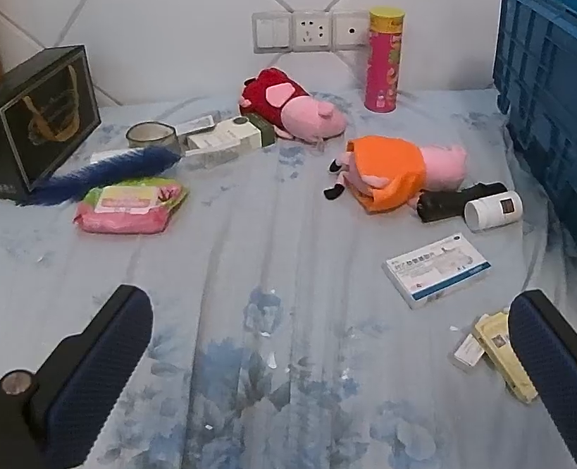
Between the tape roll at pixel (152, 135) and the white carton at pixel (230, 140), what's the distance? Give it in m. About 0.142 m
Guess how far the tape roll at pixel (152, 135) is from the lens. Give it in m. About 0.725 m
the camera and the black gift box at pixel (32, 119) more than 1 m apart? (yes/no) No
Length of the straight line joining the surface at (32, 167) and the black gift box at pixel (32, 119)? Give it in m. About 0.082 m
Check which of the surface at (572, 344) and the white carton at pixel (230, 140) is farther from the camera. The white carton at pixel (230, 140)
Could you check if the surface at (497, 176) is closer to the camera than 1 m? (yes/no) Yes
